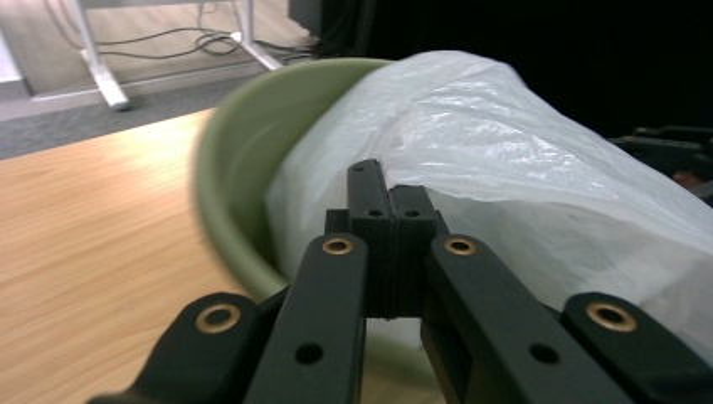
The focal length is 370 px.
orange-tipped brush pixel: not found
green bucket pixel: (244, 127)
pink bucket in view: false
